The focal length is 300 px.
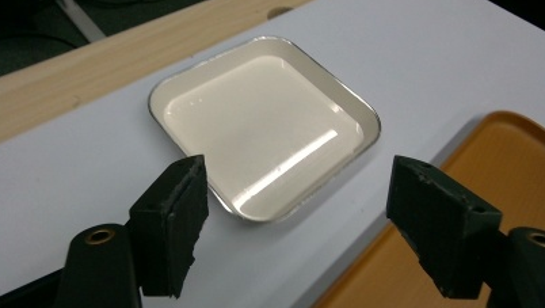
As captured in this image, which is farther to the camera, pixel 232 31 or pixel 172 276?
pixel 232 31

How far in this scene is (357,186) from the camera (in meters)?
0.237

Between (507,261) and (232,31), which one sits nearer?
(507,261)

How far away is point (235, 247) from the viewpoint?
201 millimetres

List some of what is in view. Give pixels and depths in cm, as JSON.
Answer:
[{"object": "dish", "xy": [256, 121], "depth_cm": 25.8}]

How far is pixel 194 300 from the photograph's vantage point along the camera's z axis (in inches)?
7.17

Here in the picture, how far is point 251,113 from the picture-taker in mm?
262

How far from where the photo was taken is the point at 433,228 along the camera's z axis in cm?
7.8

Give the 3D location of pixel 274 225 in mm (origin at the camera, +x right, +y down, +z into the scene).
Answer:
(1, 52, 212)

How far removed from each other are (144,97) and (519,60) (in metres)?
0.423

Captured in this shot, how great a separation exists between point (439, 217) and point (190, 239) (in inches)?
2.63

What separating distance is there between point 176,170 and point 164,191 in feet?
0.044

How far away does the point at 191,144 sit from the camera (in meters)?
0.239

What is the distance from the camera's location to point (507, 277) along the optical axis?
60 millimetres

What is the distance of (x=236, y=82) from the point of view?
0.279 m

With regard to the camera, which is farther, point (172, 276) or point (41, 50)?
point (41, 50)

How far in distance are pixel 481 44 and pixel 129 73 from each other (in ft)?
1.332

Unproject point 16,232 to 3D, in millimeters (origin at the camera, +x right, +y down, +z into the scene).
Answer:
(-167, 51, 190)
